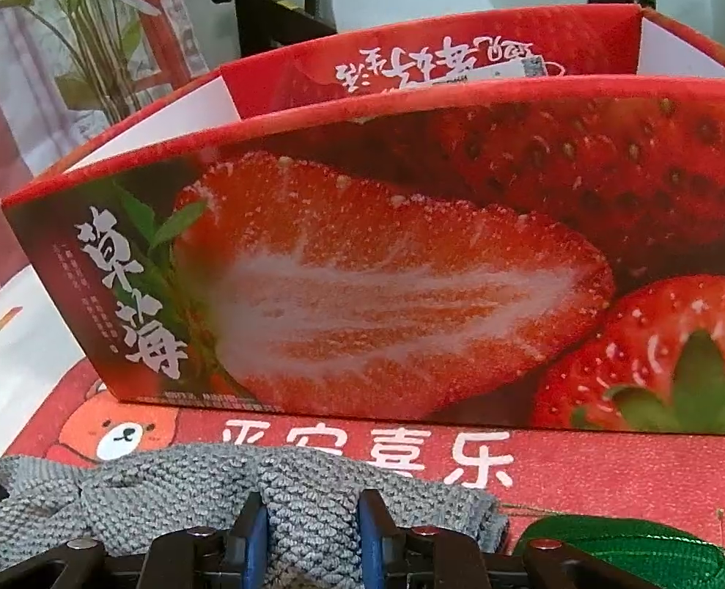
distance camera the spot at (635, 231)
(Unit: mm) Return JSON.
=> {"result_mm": 140}
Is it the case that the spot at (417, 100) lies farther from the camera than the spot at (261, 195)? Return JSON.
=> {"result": false}
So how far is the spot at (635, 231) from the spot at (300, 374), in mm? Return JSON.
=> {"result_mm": 137}
